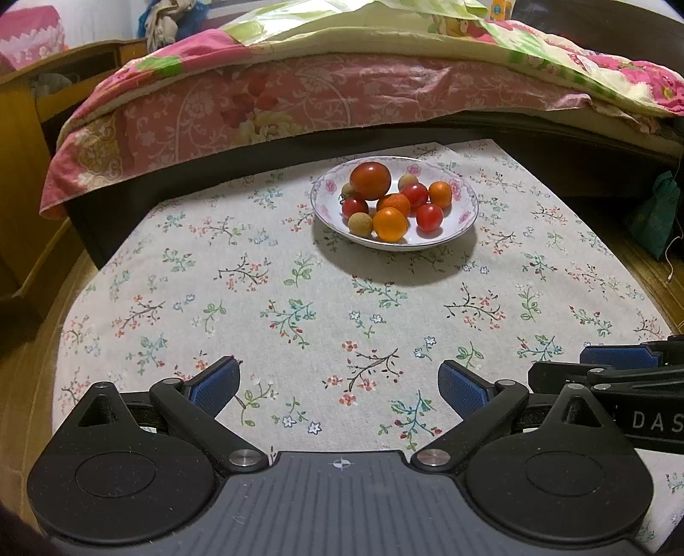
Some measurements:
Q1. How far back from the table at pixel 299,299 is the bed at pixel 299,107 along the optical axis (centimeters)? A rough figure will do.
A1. 10

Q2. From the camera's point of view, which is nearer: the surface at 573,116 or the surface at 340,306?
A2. surface at 340,306

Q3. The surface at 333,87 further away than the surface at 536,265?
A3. yes

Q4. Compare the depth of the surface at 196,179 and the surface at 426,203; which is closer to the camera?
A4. surface at 426,203

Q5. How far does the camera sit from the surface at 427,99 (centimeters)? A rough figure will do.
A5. 39

